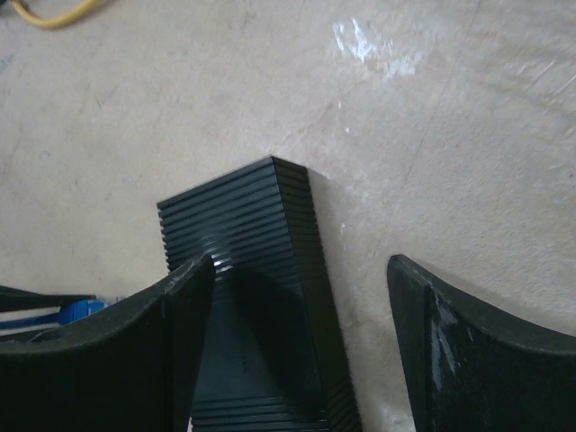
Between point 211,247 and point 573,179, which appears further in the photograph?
point 211,247

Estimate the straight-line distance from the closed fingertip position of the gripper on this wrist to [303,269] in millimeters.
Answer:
8

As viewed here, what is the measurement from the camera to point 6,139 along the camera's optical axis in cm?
31.2

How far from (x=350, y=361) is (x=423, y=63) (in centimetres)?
12.3

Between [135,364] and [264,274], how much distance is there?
73 mm

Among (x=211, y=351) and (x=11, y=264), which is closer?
(x=211, y=351)

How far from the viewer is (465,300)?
0.108 metres

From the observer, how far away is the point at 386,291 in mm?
152

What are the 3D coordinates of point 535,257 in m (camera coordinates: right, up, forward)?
(0.084, -0.014, 0.128)

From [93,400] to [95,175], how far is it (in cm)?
21.4

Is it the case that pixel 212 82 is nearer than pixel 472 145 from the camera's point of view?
No

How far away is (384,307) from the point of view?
0.499ft

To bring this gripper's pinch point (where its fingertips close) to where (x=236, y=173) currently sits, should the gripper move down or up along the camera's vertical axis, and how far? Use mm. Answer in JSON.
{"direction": "up", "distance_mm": 46}

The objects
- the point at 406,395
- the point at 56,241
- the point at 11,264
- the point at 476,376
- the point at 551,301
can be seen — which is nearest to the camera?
the point at 476,376

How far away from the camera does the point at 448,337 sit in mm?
85

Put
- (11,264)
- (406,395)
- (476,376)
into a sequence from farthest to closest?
(11,264), (406,395), (476,376)

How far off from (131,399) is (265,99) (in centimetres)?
14.6

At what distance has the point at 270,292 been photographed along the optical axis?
148 millimetres

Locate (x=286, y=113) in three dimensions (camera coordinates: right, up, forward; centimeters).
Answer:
(0.0, 4.8, 18.4)

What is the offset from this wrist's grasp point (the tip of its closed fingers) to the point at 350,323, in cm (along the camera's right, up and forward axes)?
(2.1, -1.6, 1.1)

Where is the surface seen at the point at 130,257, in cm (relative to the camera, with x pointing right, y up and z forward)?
(-9.1, -2.4, 22.8)

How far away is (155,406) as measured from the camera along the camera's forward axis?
0.299 ft

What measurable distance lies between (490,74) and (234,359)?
14.5 centimetres

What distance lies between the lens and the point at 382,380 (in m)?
0.150

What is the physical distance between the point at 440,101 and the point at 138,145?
0.170 metres

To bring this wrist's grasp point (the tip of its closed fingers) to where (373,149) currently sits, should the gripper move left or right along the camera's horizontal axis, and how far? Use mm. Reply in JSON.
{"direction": "right", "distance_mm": 31}

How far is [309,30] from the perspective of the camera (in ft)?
0.596
